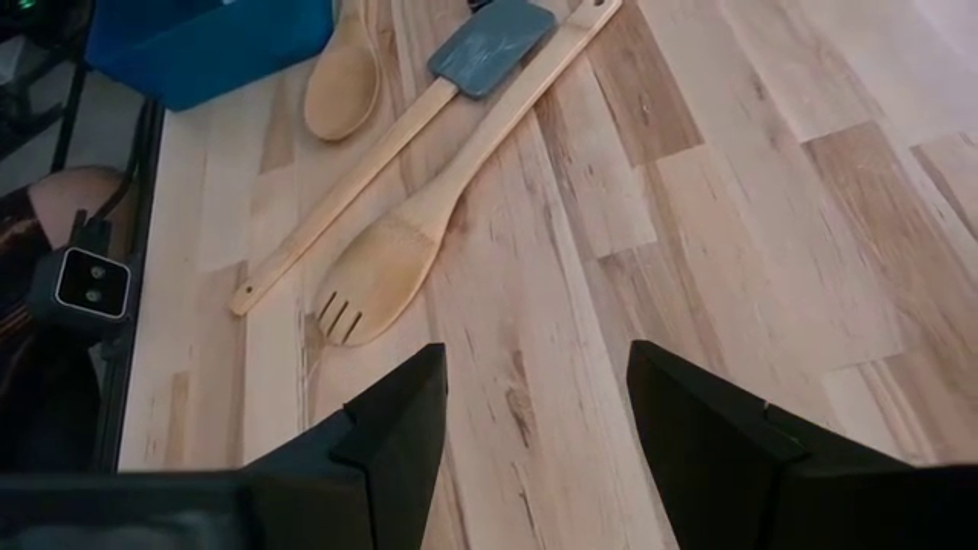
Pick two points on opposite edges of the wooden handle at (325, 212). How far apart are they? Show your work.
Physical span ~ 21.7 cm
Edges: (232, 310), (450, 81)
Span in pixels = sqrt((450 - 232)**2 + (310 - 81)**2) = 316 px
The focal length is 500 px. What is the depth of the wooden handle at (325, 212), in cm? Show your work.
Distance = focal length * physical span / span in pixels = 500 * 21.7 / 316 = 34.3 cm
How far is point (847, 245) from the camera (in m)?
0.242
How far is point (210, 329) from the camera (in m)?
0.336
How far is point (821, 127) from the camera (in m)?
0.269
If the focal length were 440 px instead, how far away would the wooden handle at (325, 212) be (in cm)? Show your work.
Distance = focal length * physical span / span in pixels = 440 * 21.7 / 316 = 30.2 cm
